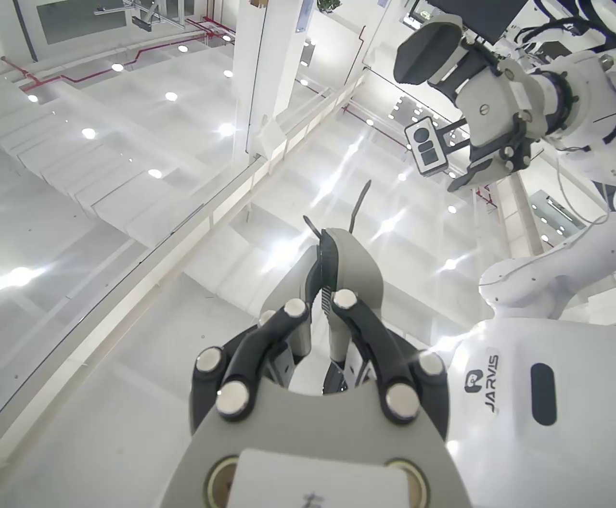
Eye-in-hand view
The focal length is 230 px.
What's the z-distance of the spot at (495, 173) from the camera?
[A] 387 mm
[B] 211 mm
B
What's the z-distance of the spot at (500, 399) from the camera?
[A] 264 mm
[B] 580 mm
A
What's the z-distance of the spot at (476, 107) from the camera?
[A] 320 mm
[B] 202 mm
B
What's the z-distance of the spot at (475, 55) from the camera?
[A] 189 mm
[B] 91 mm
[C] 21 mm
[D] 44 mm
A
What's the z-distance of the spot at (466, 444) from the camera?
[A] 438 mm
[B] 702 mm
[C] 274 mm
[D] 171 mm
C
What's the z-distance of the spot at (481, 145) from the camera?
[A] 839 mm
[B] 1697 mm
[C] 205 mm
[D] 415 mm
C
